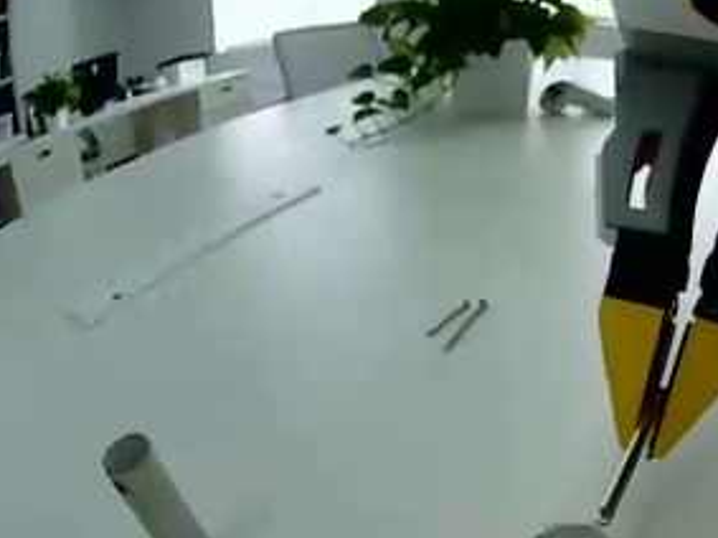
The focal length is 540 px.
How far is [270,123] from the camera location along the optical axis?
3.471ft

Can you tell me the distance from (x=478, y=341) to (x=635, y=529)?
0.477 feet

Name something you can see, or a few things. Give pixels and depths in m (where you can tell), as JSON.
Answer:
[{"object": "long ruler-like strip", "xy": [191, 257], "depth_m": 0.478}, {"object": "thin cotter pin", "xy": [627, 468]}]

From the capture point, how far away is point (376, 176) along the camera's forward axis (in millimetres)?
606

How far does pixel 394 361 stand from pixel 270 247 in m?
0.212

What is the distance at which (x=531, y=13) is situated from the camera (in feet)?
2.429

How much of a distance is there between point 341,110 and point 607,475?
97.9 centimetres

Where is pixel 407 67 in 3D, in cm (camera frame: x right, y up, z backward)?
(5.7, 30.5, -77.7)

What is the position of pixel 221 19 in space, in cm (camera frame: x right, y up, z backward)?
(-127.5, 199.0, -400.0)

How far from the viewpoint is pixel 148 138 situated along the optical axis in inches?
140.98

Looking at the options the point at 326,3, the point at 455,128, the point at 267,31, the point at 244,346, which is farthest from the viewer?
the point at 267,31

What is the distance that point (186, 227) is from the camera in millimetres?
559

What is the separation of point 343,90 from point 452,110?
53.6 centimetres

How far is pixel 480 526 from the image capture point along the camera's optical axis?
18.3 cm

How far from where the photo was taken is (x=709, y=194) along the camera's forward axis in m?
0.447

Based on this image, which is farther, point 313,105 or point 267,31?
point 267,31

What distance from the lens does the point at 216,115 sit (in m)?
3.099

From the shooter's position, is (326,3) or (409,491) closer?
(409,491)
